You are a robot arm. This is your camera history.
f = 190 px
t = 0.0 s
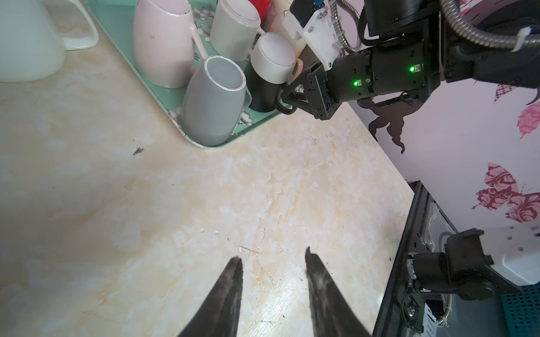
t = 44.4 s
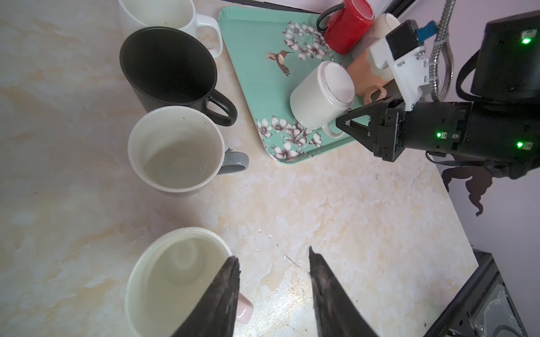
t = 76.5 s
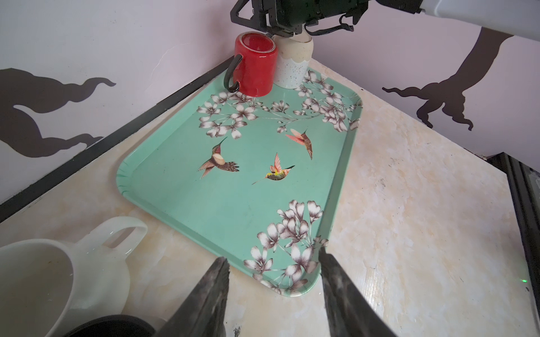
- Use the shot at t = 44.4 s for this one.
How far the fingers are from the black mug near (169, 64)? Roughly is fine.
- 24 cm
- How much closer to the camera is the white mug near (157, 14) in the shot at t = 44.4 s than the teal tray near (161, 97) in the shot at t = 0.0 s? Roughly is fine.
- 4 cm
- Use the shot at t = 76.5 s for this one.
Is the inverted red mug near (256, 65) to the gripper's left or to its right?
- left
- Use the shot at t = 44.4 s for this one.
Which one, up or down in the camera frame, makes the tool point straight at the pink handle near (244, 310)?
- down
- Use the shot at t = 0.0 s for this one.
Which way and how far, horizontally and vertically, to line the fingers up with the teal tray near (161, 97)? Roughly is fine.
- left: 17 cm and up: 4 cm
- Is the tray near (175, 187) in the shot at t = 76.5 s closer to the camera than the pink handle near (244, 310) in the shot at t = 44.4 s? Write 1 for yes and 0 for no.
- 0
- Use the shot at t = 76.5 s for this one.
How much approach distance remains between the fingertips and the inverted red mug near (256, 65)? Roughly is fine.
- 33 cm
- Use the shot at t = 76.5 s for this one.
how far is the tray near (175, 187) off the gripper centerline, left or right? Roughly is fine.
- left: 14 cm
